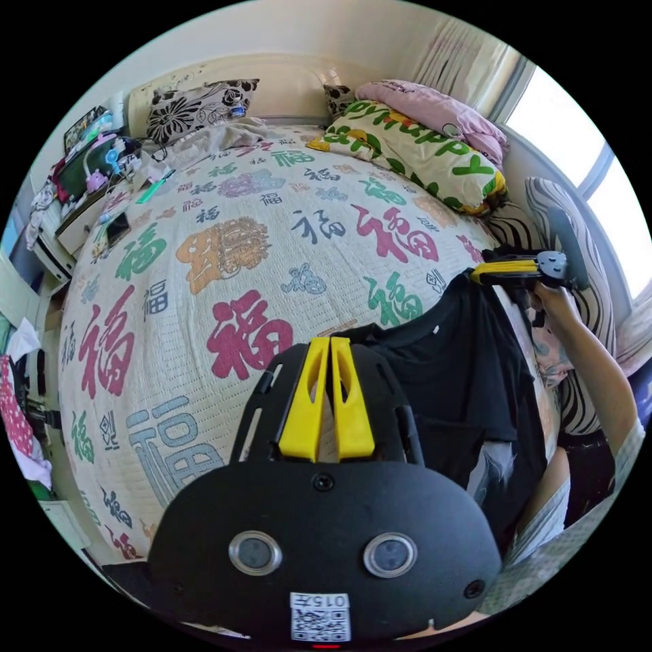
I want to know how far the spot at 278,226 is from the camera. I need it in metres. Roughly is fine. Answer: 0.35 m
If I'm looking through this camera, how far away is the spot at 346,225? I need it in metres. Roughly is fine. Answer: 0.38 m
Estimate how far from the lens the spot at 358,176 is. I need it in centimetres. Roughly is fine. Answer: 50 cm
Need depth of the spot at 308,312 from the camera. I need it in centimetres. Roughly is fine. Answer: 28 cm
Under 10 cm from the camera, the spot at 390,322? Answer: nope
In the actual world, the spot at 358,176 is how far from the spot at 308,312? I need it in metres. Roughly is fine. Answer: 0.54 m
